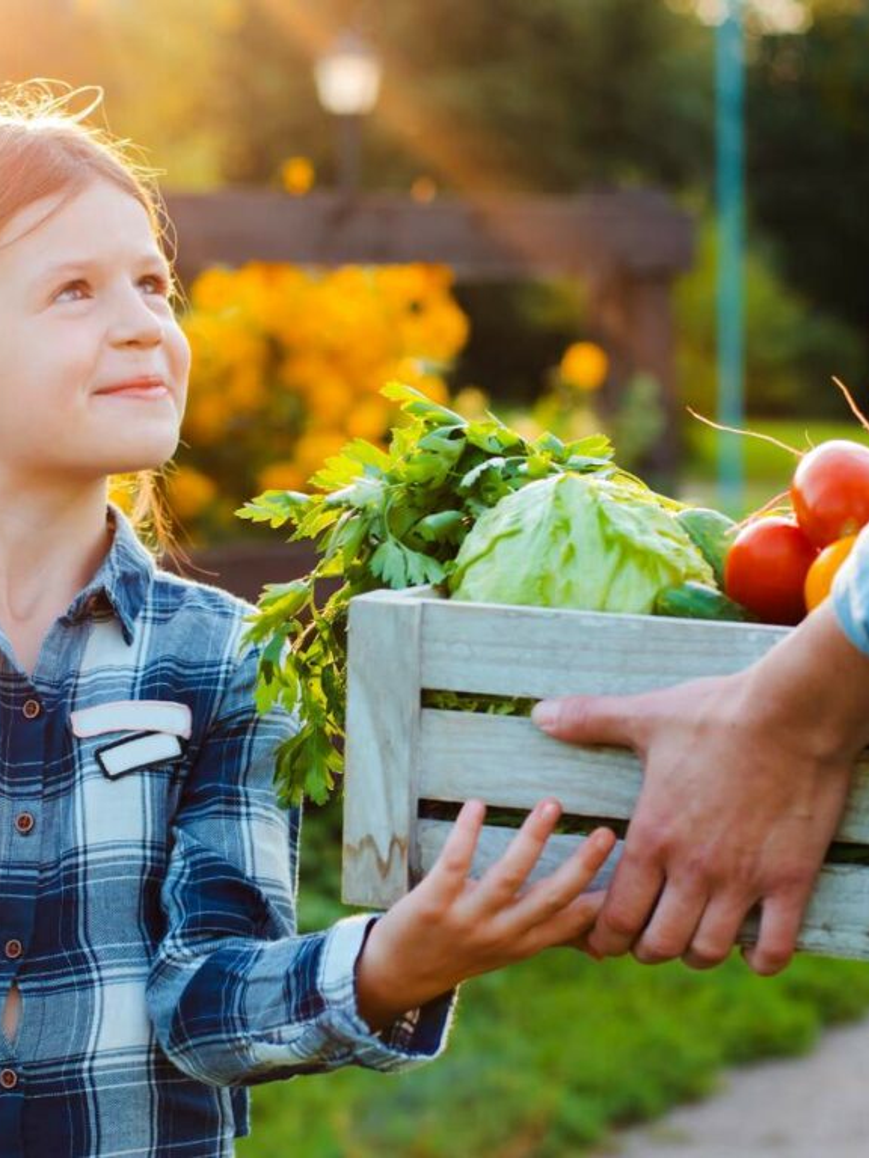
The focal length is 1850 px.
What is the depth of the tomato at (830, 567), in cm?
158.1
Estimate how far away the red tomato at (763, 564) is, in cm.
169.9
